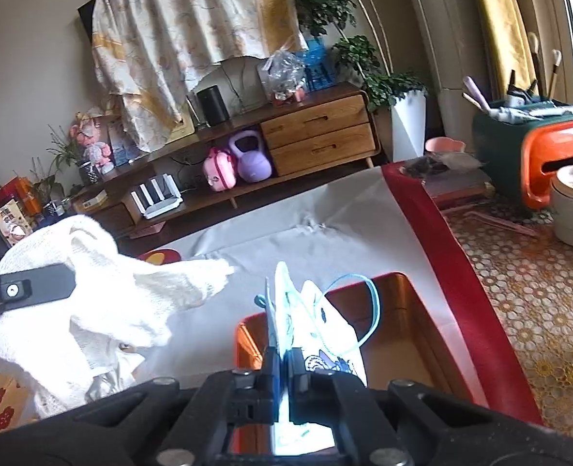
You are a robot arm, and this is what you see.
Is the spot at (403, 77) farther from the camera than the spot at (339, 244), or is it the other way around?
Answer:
The spot at (403, 77), it's more distant.
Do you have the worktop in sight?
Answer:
Yes.
